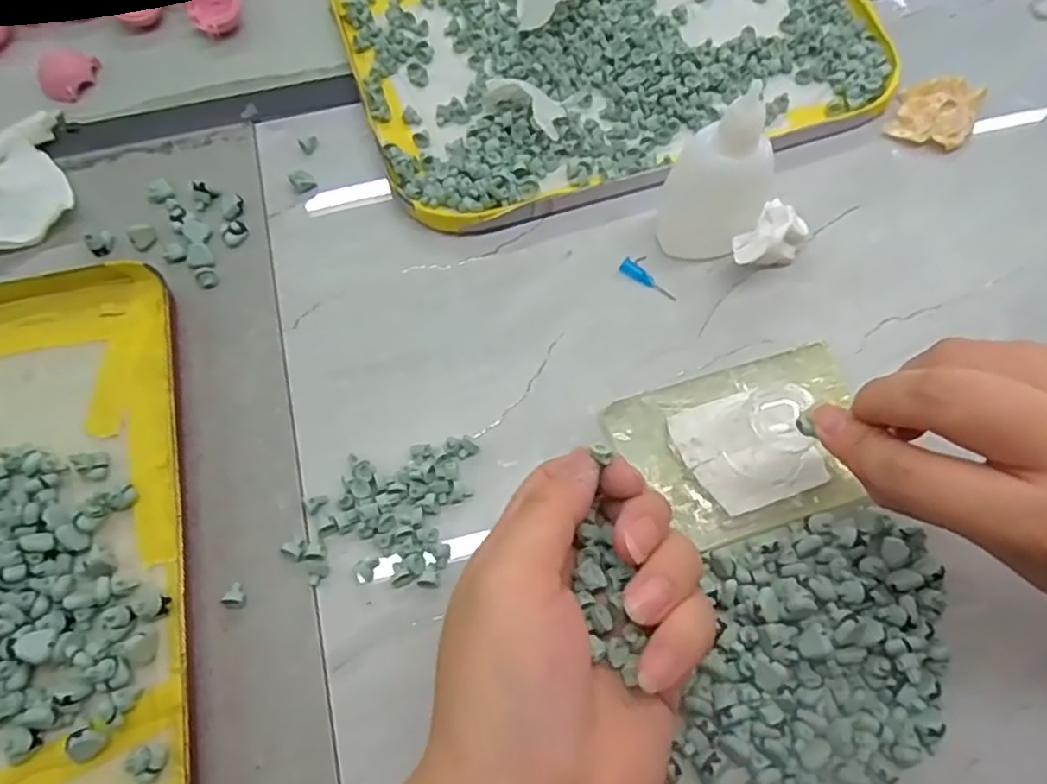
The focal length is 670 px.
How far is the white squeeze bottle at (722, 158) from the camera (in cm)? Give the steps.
Edge pixels: (762, 82), (668, 256)
Real span ≈ 8.4 cm
Apparent span = √((762 - 668)² + (256 - 82)²) = 198 px
Distance from the camera = focal length · real span / apparent span = 670 · 8.4 / 198 = 28.4 cm
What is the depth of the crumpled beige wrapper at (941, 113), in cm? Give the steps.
Edge pixels: (898, 96), (974, 124)
Real span ≈ 4.2 cm
Apparent span = √((974 - 898)² + (124 - 96)²) = 81 px
Distance from the camera = focal length · real span / apparent span = 670 · 4.2 / 81 = 34.7 cm
